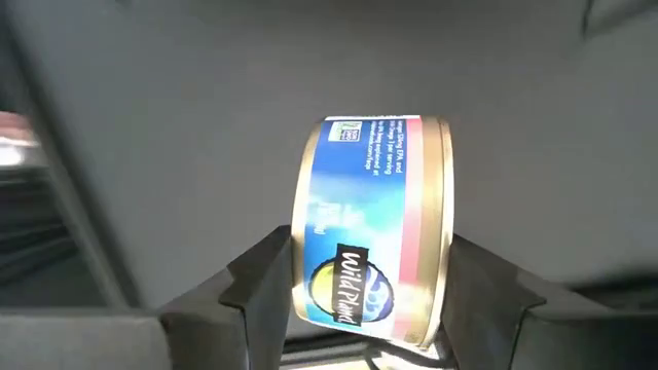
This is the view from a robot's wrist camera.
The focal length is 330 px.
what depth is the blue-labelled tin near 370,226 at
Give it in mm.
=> The depth is 89 millimetres.
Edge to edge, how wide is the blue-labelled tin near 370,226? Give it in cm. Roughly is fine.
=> About 4 centimetres.
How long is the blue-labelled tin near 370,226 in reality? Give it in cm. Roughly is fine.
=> I make the blue-labelled tin near 370,226 about 7 centimetres.
